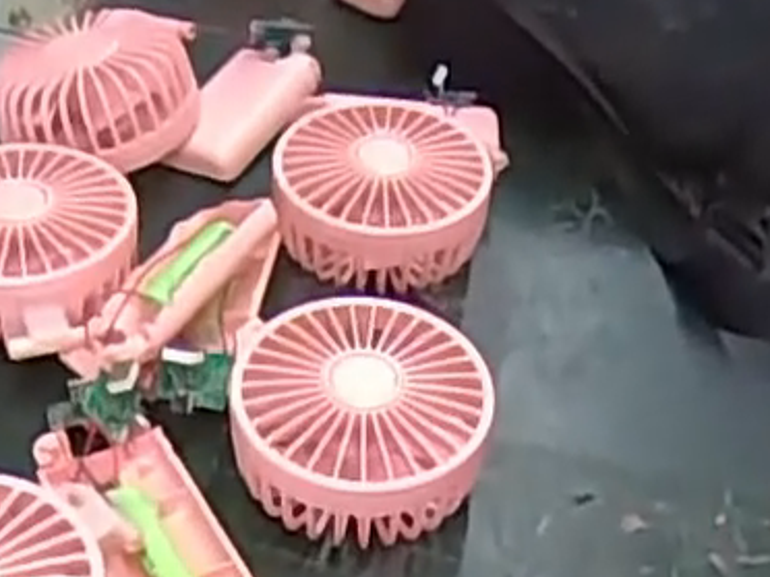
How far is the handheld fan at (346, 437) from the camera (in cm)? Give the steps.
Edge pixels: (228, 414), (495, 414)
True span ≈ 9.3 cm
Span in pixels = 495 - 228 = 267 px
Focal length ≈ 1340 px
Distance = focal length × true span / span in pixels = 1340 × 9.3 / 267 = 46.7 cm
